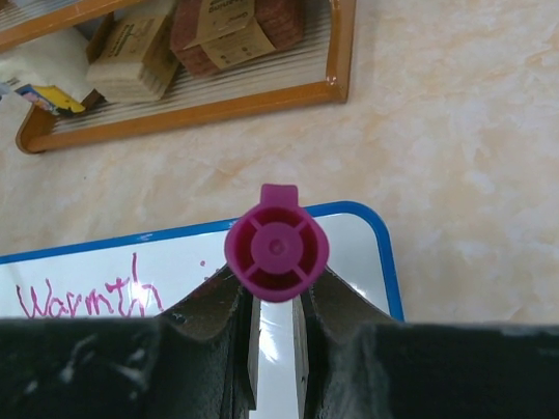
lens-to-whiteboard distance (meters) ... 0.245
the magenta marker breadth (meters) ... 0.017
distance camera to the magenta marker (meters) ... 0.072
